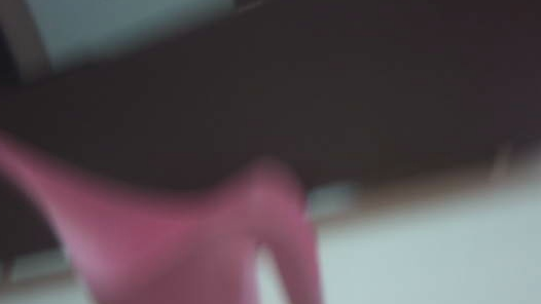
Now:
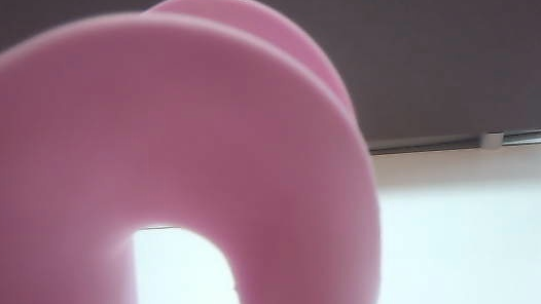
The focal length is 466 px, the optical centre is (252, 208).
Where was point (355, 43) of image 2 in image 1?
[376, 115]
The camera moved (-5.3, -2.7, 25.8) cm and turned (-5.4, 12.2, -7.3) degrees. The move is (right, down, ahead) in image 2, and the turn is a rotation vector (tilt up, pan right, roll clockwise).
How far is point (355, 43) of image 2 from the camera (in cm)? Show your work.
Same point in image 1: (376, 115)
Lens distortion: small
With the camera's turn undone = (376, 115) rotated by (5.4, -12.2, 7.3) degrees = (289, 83)
Disparity in x = 289 − 355 = -66 px
Pixels from centre = 289 − 252 = 37 px
Depth = (focal length × move right − pixels from centre × move ahead) ÷ disparity = (466 × (-5.3) − 37 × 25.8) ÷ (-66) = (-2469.8 − 954.6) ÷ (-66) = -3424.4 ÷ (-66) = 51.9 cm
